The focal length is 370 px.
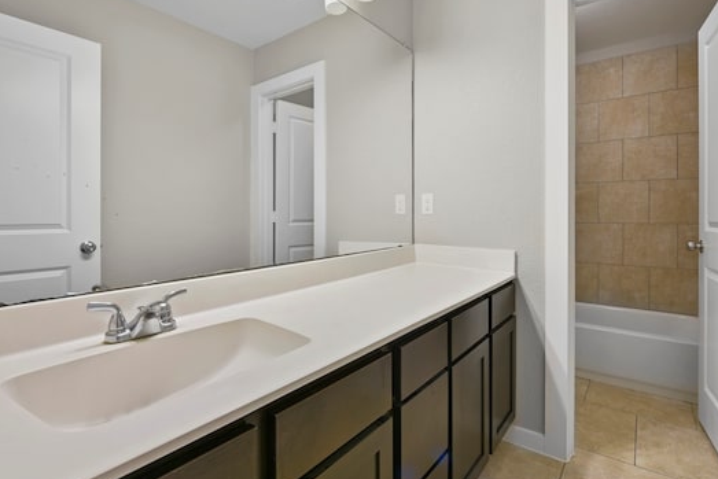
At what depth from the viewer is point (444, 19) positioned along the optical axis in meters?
1.87

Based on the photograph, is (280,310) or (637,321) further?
(637,321)

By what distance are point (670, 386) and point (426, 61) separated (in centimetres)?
233

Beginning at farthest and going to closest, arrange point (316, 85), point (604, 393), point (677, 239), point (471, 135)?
1. point (677, 239)
2. point (604, 393)
3. point (471, 135)
4. point (316, 85)

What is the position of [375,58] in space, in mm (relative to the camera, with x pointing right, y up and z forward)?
(85, 903, 1799)

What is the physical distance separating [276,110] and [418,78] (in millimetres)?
1019

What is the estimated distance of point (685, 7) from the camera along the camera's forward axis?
7.36ft

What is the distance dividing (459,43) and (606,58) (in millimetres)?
1904

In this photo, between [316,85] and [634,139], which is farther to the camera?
[634,139]

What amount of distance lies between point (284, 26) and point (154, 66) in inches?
21.0

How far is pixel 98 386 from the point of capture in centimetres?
78

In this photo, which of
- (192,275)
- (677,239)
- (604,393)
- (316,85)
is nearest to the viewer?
(192,275)

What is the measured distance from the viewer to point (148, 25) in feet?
3.09

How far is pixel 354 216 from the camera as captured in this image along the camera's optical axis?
1725 mm

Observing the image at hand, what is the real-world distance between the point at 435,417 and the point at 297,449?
558mm

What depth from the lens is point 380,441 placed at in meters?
0.90

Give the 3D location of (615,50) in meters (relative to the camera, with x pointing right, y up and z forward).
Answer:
(2.05, 1.51, 2.82)

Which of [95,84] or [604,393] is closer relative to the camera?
[95,84]

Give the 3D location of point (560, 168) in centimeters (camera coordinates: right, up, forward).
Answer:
(86, 31, 154)

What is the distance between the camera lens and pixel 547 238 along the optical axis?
1.60 m

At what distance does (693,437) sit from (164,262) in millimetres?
2429

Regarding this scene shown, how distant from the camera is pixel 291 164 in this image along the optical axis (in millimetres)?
1393

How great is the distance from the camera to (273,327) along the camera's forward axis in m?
0.98
